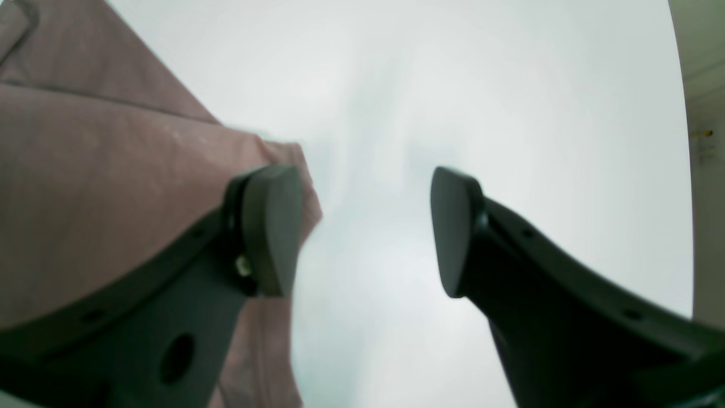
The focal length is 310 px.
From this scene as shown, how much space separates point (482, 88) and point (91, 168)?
325mm

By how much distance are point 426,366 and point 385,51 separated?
0.275 meters

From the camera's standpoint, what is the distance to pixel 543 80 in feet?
1.058

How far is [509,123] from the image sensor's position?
305 millimetres

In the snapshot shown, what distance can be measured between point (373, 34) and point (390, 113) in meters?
0.075

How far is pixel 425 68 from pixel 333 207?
15.9 centimetres

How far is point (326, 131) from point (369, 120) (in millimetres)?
39

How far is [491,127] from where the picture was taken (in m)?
0.299

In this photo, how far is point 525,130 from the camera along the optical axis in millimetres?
308

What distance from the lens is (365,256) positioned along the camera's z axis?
9.96 inches

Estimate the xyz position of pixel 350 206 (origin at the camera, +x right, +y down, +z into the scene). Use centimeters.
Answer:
(-1.1, 0.2, 25.4)

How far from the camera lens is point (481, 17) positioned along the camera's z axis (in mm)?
315

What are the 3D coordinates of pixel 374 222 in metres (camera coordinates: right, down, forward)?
(0.009, 0.015, 0.259)

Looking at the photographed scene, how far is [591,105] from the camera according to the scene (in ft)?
1.091

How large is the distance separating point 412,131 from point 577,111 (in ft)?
0.629

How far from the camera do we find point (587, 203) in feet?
1.023

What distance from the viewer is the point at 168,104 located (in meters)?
0.230

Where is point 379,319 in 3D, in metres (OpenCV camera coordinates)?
(0.013, 0.092, 0.250)
